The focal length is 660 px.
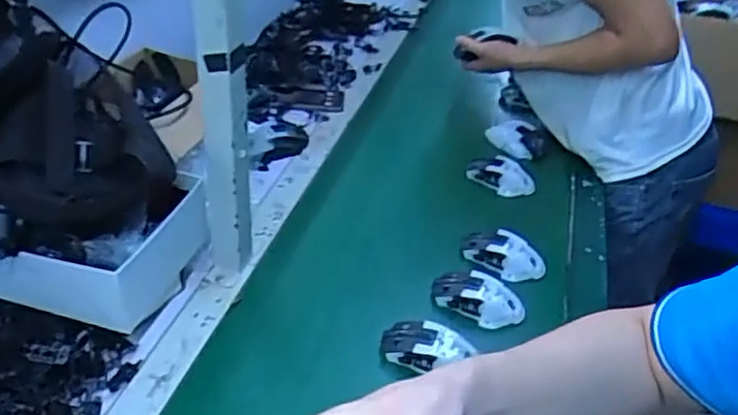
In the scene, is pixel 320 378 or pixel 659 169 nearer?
pixel 320 378

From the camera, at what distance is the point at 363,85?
4.293 feet

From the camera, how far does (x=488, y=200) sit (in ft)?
3.353

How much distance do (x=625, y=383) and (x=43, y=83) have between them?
0.638 metres

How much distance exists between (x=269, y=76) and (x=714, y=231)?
0.925 m

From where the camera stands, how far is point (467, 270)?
2.762 feet

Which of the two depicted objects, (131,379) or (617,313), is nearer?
(617,313)

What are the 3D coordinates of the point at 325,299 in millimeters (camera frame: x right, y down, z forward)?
(-59, 124, 886)

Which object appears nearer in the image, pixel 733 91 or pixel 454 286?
pixel 454 286

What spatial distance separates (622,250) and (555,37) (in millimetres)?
346

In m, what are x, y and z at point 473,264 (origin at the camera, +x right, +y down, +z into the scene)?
(0.138, 0.076, 0.873)

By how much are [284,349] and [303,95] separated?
590 mm

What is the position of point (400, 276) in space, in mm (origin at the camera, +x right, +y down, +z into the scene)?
(46, 100, 963)

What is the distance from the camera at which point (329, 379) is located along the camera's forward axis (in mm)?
825

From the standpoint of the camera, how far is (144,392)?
701 millimetres

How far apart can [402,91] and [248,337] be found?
22.67 inches

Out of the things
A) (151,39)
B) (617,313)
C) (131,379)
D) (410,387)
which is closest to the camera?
(410,387)

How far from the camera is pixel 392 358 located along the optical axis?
74.5cm

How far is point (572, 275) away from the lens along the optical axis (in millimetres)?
889

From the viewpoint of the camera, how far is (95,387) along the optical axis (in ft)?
2.284

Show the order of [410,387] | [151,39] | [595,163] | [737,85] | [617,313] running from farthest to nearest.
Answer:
1. [737,85]
2. [595,163]
3. [151,39]
4. [617,313]
5. [410,387]

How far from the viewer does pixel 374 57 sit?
4.491 feet

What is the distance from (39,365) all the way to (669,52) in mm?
871
